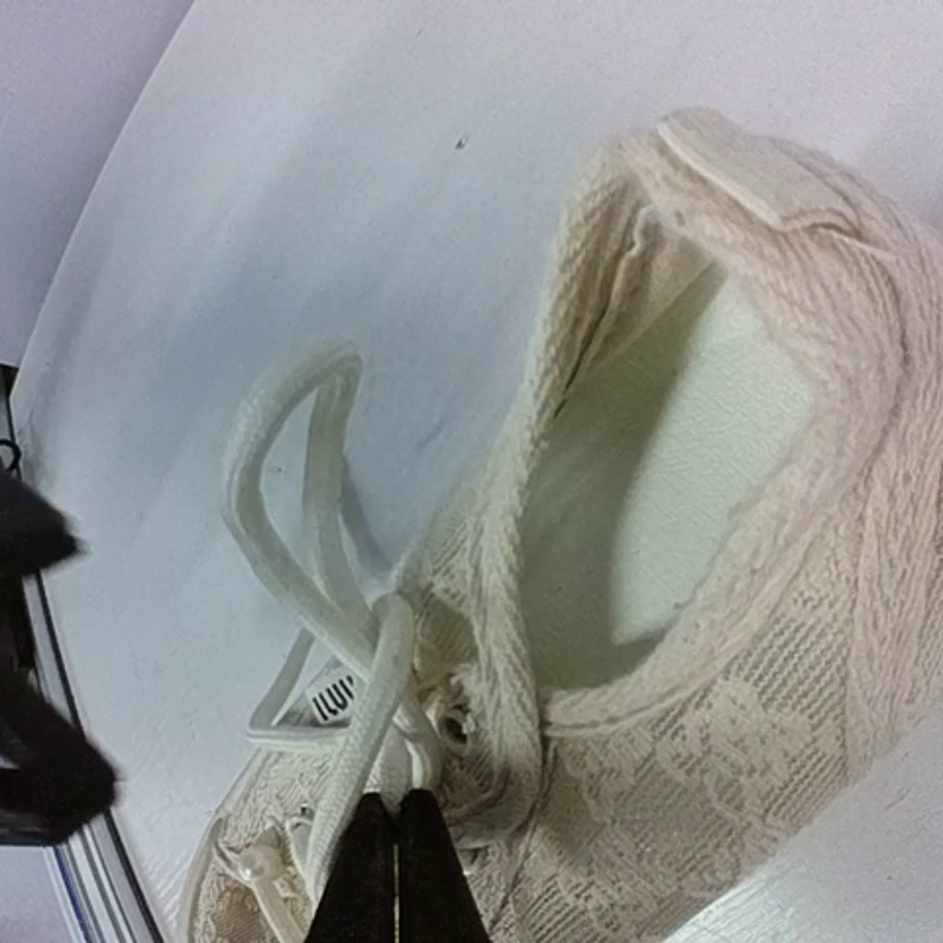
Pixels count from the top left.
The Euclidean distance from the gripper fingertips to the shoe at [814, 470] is 7.7 cm.
